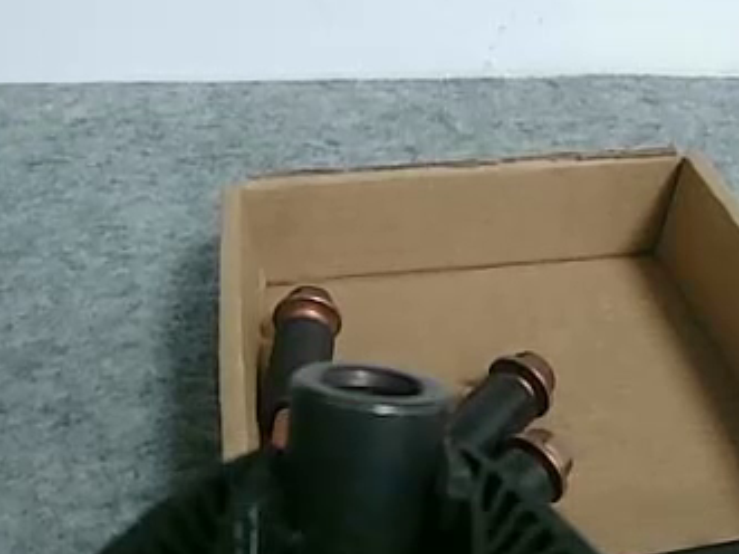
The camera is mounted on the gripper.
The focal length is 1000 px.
<question>Quick one: the point at (177, 72) or the dark sleeve near (349, 548), which is farther out from the camera?</question>
<answer>the point at (177, 72)</answer>
<question>Which is closer: the point at (599, 456), the point at (94, 253)?</question>
<answer>the point at (599, 456)</answer>
<question>Work out whether the point at (503, 521) or the point at (615, 539) is the more distant one.</question>
<answer>the point at (615, 539)</answer>
<question>Which is the more distant of the point at (420, 331) and the point at (387, 115)?</question>
<answer>the point at (387, 115)</answer>
